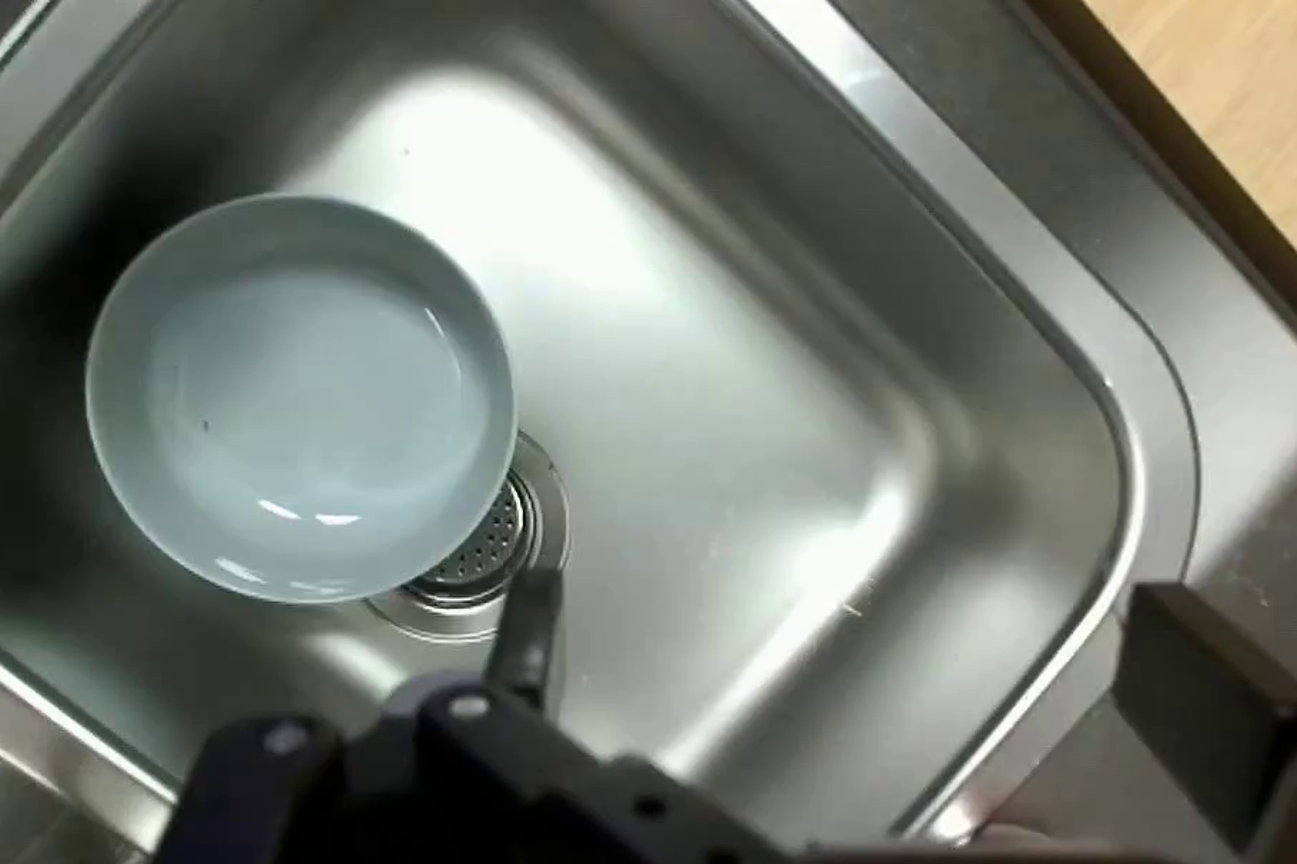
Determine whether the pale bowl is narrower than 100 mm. Nope
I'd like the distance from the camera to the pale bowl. 517 mm
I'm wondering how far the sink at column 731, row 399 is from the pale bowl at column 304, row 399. 218 mm
